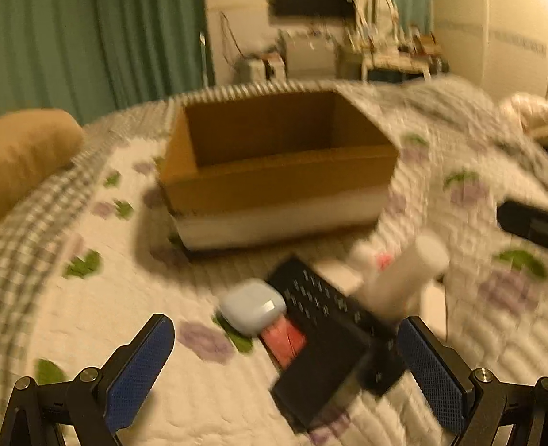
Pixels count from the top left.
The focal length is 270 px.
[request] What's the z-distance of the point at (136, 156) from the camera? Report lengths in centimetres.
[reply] about 43.9 centimetres
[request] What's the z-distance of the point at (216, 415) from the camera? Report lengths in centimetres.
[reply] about 12.5 centimetres
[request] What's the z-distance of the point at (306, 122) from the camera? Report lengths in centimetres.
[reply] about 38.6 centimetres
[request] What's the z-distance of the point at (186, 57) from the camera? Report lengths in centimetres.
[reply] about 197.1 centimetres
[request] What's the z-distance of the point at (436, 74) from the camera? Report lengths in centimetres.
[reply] about 197.7 centimetres
